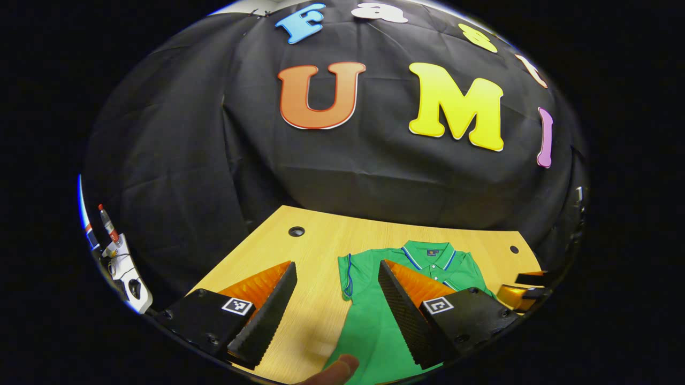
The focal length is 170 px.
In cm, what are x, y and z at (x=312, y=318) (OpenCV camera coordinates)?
(-5.2, 25.4, 23.7)

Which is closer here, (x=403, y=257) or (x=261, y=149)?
(x=403, y=257)

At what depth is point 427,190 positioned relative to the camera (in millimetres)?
497

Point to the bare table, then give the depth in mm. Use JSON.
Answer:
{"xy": [311, 251], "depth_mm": 419}

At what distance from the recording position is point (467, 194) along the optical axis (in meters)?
0.463

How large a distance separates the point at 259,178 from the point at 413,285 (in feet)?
2.203

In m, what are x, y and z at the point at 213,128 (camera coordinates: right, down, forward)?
(-0.476, -0.290, 0.460)

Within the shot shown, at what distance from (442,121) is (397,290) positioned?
0.500m

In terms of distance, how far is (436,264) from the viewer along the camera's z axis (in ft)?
1.184

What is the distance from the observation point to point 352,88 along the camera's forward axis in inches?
16.30

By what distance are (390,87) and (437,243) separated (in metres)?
0.542

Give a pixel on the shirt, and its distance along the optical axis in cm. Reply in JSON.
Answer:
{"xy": [374, 320], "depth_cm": 23.3}

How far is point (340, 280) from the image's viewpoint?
334 millimetres

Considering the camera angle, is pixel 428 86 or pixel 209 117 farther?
pixel 209 117

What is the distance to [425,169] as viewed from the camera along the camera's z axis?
1.531 feet

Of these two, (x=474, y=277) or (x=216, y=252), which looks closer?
(x=474, y=277)

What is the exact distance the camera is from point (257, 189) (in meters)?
0.655

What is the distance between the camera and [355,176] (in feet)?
1.753

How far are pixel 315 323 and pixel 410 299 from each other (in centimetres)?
25.3
